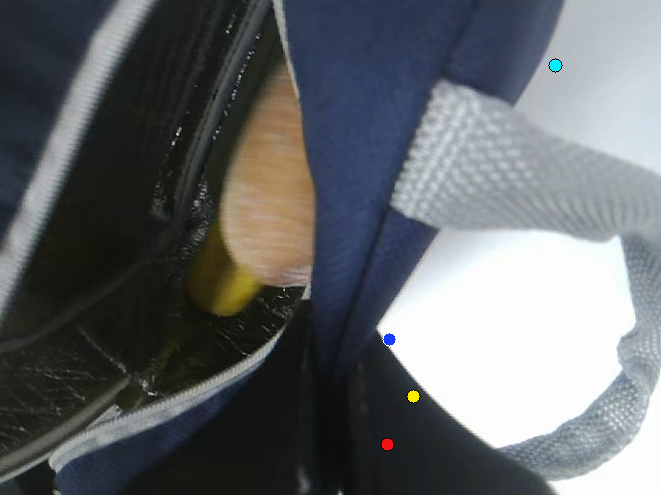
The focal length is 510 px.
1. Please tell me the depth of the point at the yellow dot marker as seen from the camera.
It's about 0.078m away.
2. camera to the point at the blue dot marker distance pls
It's 0.307m away.
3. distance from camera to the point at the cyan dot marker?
The point at the cyan dot marker sits about 0.259m away.
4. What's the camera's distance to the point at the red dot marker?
0.065m or so.
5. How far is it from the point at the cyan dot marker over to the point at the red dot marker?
Looks like 0.247m.
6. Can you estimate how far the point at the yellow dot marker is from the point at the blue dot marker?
Roughly 0.234m.
